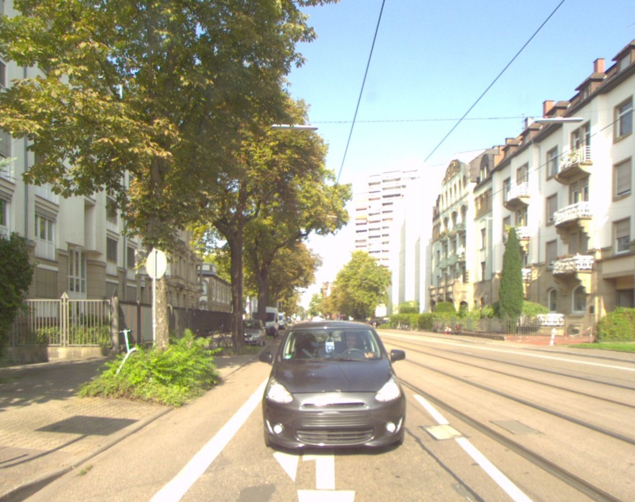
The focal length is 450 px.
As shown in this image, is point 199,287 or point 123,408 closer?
point 123,408

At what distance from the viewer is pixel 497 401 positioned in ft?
27.4

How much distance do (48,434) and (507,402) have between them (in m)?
7.68

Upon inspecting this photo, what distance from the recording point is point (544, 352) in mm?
21546

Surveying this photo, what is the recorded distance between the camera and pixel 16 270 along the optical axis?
9.10m

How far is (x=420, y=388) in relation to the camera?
32.2ft

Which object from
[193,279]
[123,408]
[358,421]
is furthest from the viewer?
[193,279]

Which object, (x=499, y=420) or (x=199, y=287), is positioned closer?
(x=499, y=420)

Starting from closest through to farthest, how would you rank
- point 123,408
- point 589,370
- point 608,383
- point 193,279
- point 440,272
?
1. point 123,408
2. point 608,383
3. point 589,370
4. point 193,279
5. point 440,272

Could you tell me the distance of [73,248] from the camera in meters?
26.4

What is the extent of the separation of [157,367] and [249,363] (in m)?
7.80

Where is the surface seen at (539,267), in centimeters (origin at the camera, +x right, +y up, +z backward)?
(1766, -154, -3699)

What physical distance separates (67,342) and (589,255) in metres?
30.7

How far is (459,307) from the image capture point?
52390mm

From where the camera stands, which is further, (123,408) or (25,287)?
(25,287)

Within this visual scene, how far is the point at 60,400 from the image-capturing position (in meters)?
8.15

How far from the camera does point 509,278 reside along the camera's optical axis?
99.4ft

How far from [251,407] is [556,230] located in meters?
33.4

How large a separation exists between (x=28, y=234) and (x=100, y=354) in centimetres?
876

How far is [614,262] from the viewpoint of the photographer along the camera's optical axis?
28096 mm

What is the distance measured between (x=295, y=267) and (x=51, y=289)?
27.9 metres

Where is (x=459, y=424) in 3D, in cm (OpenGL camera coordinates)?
(210, -256, -641)

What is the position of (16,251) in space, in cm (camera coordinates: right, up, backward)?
(-629, -4, -928)
